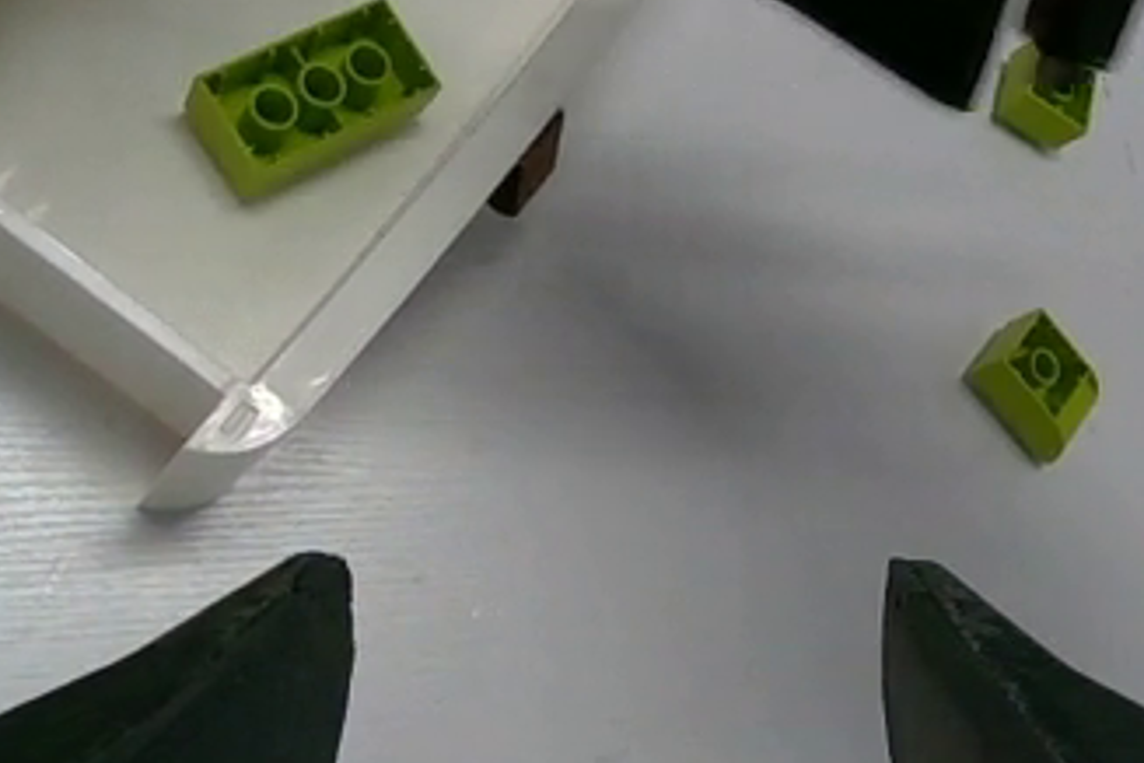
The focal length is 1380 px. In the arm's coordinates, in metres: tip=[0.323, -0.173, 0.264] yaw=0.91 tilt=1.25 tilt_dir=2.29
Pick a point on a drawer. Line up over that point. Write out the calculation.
Drawer: pixel (22, 138)
Going straight down, the gripper lands at: (166, 753)
Gap right in the image ≈ -0.058 m
Gap up in the image ≈ 0.161 m
Image right, in the arm's axes = (cos(yaw), sin(yaw)) = (cos(0.91), sin(0.91)) = (0.614, 0.790)
Image up, in the arm's axes = (-sin(yaw), cos(yaw)) = (-0.790, 0.614)
Move = gap right × image right + gap up × image up = -0.058 × (0.614, 0.790) + 0.161 × (-0.790, 0.614) = (-0.163, 0.053) m
New position = tip + move = (0.323, -0.173) + (-0.163, 0.053) = (0.160, -0.120) m
Distance to move = √((-0.163)² + 0.053²) = 0.171 m
Lined up before the move (within 0.02 m)? 0.171 ≥ 0.02, so no
